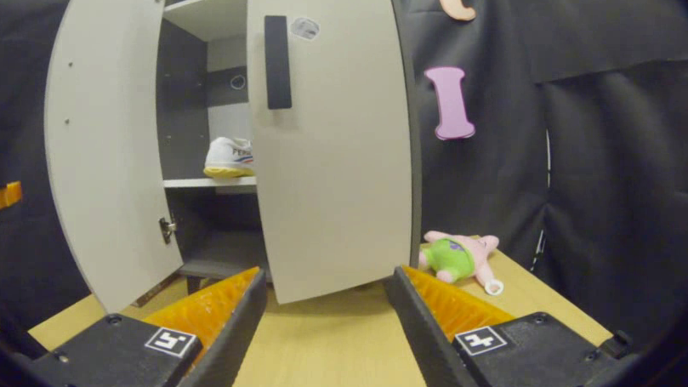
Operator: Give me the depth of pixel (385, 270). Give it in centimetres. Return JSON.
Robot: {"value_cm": 50.5}
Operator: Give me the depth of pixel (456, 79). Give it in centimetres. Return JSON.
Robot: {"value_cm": 85.0}
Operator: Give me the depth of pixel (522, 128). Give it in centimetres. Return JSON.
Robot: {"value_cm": 89.8}
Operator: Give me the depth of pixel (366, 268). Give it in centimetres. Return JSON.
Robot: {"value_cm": 49.1}
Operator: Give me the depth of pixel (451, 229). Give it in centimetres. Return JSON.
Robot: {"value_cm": 100.2}
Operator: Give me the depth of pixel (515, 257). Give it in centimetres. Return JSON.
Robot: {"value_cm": 105.3}
